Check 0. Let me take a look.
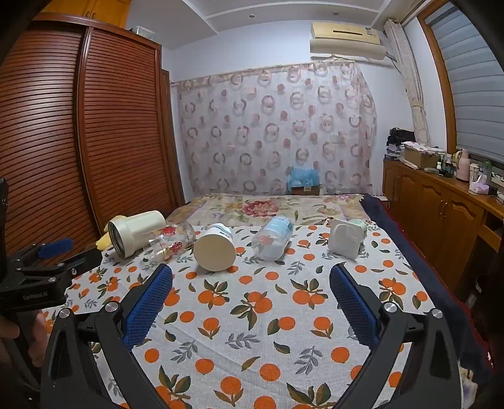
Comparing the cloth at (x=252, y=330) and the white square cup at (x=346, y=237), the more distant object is the white square cup.
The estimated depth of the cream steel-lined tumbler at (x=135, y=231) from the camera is 37 cm.
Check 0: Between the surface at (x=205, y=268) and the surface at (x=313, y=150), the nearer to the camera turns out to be the surface at (x=205, y=268).
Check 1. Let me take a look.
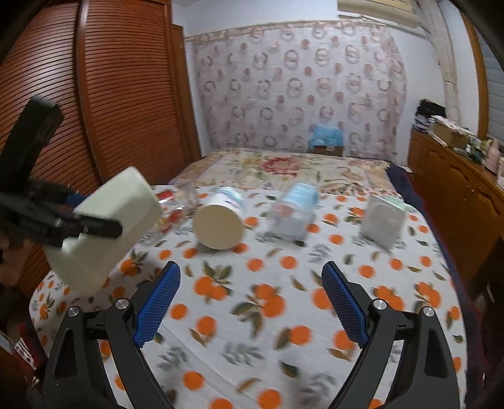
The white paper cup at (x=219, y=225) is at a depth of 24 cm.
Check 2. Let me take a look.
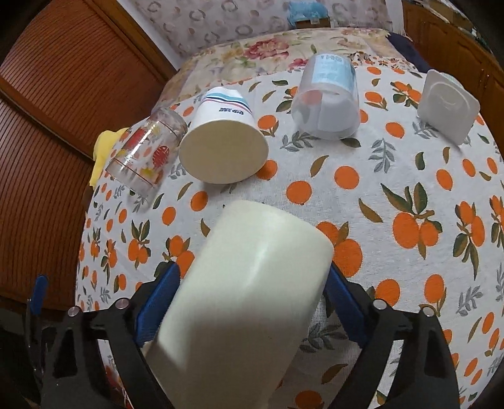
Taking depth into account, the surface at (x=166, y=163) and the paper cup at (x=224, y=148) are 11 cm apart.
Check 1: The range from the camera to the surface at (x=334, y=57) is 134 cm.
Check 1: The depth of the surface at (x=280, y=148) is 209 cm.
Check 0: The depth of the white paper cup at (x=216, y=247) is 31 cm.
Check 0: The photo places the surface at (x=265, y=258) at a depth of 33 cm.
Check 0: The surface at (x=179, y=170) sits 226 cm from the camera.
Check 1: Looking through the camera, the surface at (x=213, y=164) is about 124 cm away.
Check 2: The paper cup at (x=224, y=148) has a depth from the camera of 14 cm.
